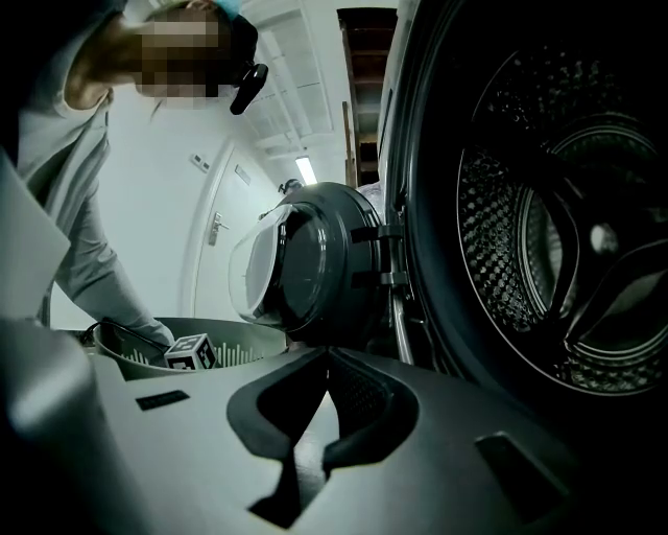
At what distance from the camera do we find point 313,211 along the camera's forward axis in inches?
12.95

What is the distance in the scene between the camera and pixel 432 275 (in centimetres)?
18.6

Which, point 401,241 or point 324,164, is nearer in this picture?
point 401,241

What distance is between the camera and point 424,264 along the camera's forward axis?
0.192 meters

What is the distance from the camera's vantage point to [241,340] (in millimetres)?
361

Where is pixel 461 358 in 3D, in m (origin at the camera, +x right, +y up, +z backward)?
(0.127, -0.088, -0.115)

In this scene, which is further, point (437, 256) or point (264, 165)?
point (264, 165)

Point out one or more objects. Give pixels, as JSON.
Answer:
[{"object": "door", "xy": [304, 273]}, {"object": "basket", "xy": [126, 361]}, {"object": "drum", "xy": [564, 262]}]

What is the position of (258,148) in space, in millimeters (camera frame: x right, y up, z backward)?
(-1028, 1684, -1777)

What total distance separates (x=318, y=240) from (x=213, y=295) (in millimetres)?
1522

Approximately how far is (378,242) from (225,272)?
1.693 m

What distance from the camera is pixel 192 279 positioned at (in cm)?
108.4

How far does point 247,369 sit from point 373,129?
1.815 meters

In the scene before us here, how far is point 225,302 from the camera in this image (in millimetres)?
1447

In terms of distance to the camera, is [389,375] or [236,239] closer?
[389,375]

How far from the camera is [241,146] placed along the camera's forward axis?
1477 mm

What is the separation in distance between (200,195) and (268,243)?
4.903 feet

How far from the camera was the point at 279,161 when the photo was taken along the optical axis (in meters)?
2.043
